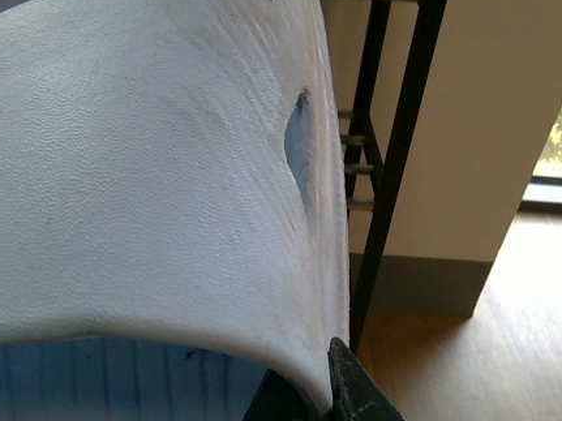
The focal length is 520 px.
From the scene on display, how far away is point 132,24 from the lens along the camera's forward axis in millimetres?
84

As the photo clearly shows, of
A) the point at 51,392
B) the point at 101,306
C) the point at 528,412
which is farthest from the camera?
the point at 528,412

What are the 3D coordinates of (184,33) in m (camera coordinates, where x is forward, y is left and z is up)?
(0.085, 0.016, 0.029)

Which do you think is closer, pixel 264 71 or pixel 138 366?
pixel 264 71

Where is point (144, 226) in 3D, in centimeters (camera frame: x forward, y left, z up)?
(6.9, 1.8, -0.2)

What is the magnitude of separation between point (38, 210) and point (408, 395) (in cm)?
68.3

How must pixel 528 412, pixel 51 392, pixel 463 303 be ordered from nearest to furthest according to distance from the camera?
pixel 51 392 < pixel 528 412 < pixel 463 303

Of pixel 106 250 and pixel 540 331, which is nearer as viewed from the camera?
pixel 106 250

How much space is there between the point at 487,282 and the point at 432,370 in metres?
0.24

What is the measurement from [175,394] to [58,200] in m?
0.07

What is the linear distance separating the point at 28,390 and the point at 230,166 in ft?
0.25

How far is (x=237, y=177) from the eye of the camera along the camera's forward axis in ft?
0.26

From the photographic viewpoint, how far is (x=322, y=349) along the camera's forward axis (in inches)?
3.13

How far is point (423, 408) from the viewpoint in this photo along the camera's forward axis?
659mm

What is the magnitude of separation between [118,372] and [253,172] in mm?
71

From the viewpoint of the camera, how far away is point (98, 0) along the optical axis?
0.09 meters

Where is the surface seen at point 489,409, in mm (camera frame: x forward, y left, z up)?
(667, -273, -261)

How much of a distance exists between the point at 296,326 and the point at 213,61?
0.145 feet

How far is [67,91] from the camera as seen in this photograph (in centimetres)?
7.9

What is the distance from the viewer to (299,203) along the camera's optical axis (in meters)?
0.09

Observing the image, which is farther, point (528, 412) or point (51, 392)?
point (528, 412)

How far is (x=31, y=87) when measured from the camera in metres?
0.08

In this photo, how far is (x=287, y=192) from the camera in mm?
85
